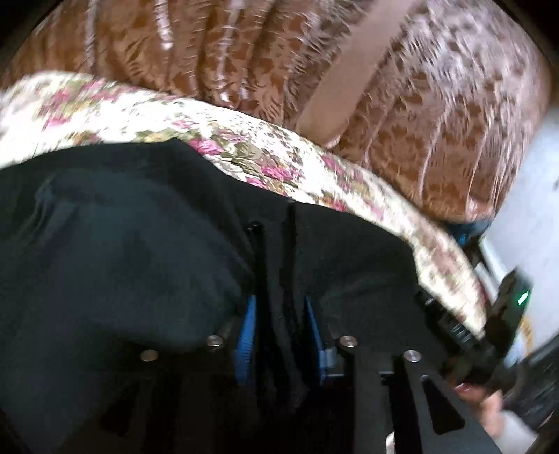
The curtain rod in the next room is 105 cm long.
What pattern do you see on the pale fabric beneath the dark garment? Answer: It has a floral pattern with pink flowers and green leaves.
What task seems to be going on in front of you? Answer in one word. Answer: Folding
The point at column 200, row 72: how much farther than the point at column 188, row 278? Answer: Approximately 220 mm
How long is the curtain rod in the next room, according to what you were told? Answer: The curtain rod in the next room is 105 cm long.
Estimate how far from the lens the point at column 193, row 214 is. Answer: Approximately 134 mm
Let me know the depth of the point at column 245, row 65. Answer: Approximately 335 mm
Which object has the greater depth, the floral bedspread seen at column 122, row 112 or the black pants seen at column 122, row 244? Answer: The floral bedspread
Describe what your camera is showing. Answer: A dark garment lies on a pale flowered fabric, with shiny brown fabric behind it, a hand at the right side and dark gripper fingers at the bottom.
